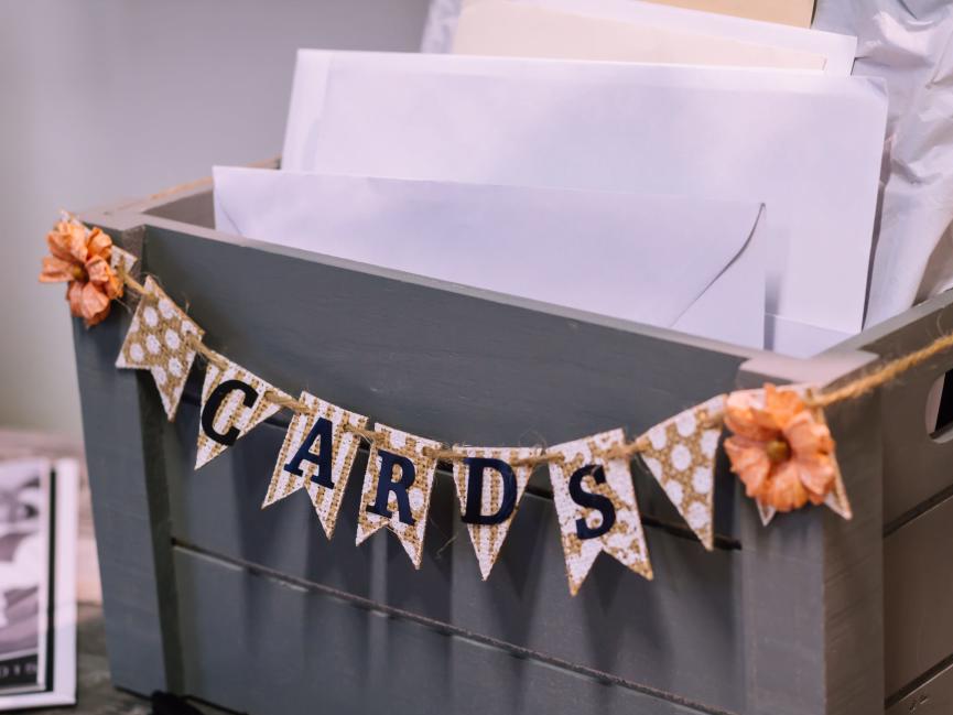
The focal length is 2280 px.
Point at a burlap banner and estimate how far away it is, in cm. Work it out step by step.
Location: (480, 473)
Edge pixels: (49, 280), (851, 511)
Apparent span = √((851 − 49)² + (511 − 280)²) = 835 px
Actual span ≈ 25.6 cm
Depth = focal length × actual span / apparent span = 2280 × 25.6 / 835 = 69.9 cm
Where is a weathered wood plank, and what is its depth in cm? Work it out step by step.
Location: (127, 505)
Edge pixels: (110, 230), (150, 690)
Apparent span = √((150 − 110)² + (690 − 230)²) = 462 px
Actual span ≈ 16.3 cm
Depth = focal length × actual span / apparent span = 2280 × 16.3 / 462 = 80.4 cm
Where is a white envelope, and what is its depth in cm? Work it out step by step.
Location: (638, 150)
Edge pixels: (321, 71), (876, 203)
Apparent span = √((876 − 321)² + (203 − 71)²) = 570 px
Actual span ≈ 18.9 cm
Depth = focal length × actual span / apparent span = 2280 × 18.9 / 570 = 75.6 cm
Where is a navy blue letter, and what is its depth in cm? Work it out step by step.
Location: (592, 501)
Edge pixels: (586, 465), (597, 535)
Apparent span = √((597 − 586)² + (535 − 465)²) = 71 px
Actual span ≈ 2.1 cm
Depth = focal length × actual span / apparent span = 2280 × 2.1 / 71 = 67.4 cm
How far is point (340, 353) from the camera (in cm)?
73.1
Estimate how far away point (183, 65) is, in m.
1.016
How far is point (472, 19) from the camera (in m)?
0.842
